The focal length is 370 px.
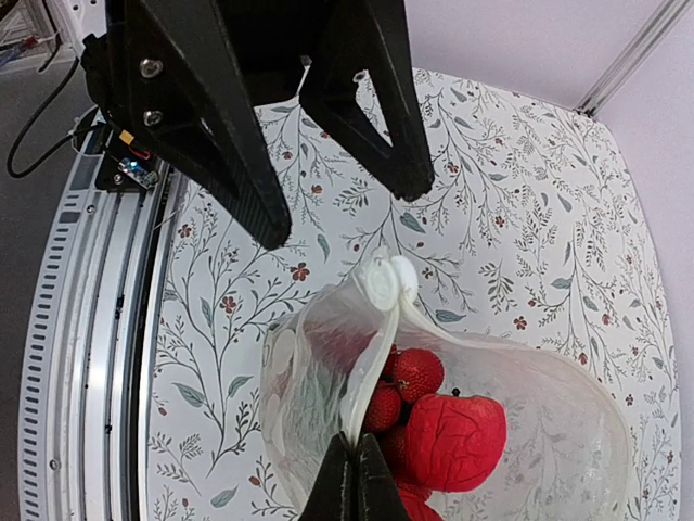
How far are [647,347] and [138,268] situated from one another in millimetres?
660

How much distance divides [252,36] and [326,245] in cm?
27.7

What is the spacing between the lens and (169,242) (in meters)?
0.352

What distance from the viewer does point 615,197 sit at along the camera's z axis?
499 mm

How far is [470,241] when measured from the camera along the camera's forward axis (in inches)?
16.14

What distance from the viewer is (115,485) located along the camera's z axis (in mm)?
250

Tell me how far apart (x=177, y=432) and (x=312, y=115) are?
292 mm

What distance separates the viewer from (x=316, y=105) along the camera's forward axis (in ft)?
0.462

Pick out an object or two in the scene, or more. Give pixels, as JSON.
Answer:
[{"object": "food", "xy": [461, 436]}, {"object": "zipper", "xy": [382, 350]}]

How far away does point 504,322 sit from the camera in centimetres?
37.8

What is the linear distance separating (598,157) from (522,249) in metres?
0.297

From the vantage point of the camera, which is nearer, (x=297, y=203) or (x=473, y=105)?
(x=297, y=203)

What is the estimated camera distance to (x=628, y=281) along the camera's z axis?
43.7cm

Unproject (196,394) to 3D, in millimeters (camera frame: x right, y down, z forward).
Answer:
(-138, 124, 301)

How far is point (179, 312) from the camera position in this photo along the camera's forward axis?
326 millimetres

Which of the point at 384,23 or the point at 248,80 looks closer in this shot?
the point at 384,23

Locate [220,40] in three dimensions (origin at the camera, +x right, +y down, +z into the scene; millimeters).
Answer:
(-31, -52, 75)

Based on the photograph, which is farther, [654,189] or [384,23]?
[654,189]
